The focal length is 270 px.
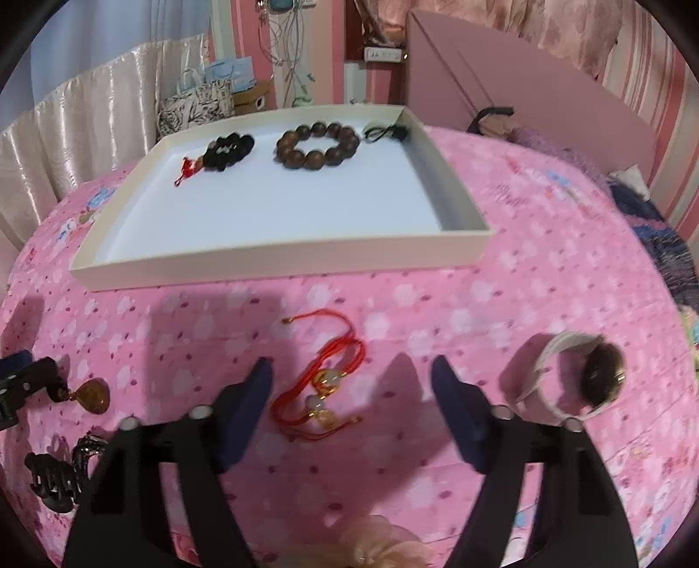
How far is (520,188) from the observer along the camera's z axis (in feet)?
0.741

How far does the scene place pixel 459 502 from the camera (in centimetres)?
9.3

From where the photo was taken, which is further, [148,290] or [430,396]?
[148,290]

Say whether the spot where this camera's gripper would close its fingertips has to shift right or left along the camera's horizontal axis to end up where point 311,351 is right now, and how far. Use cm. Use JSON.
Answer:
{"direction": "left", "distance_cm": 2.2}

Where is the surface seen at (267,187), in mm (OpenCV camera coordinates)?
(-76, -92, 227)

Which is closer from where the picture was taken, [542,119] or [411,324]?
[411,324]

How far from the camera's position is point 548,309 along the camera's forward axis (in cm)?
15.4

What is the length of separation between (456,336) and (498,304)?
0.042 m

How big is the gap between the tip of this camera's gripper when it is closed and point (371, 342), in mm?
21

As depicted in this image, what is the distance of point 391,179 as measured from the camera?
0.235m

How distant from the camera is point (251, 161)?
0.258 m

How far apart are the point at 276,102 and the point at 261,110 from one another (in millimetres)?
155

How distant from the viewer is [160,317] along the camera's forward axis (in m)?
0.150

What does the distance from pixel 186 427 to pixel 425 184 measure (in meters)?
0.247

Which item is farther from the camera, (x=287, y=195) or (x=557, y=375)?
(x=287, y=195)

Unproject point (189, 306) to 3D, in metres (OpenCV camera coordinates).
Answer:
(-0.107, 0.013, 0.156)

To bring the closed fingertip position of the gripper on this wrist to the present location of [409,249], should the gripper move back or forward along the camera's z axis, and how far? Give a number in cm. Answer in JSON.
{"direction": "forward", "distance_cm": 2.8}

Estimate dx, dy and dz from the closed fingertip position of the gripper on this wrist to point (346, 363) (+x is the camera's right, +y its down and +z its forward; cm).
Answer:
(-0.3, 0.4, 1.0)

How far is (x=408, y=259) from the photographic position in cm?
16.5

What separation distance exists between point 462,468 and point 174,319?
0.630 feet

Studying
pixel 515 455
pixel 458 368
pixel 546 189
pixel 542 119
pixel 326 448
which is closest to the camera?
pixel 515 455

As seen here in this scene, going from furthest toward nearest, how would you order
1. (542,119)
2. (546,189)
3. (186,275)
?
(542,119) > (546,189) > (186,275)

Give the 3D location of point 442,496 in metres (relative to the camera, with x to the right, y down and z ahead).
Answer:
(0.045, 0.102, 0.096)

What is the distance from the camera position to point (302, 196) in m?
0.218

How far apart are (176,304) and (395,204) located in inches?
7.29

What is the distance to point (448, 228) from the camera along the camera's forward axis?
19.6 cm

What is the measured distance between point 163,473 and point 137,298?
0.128 m
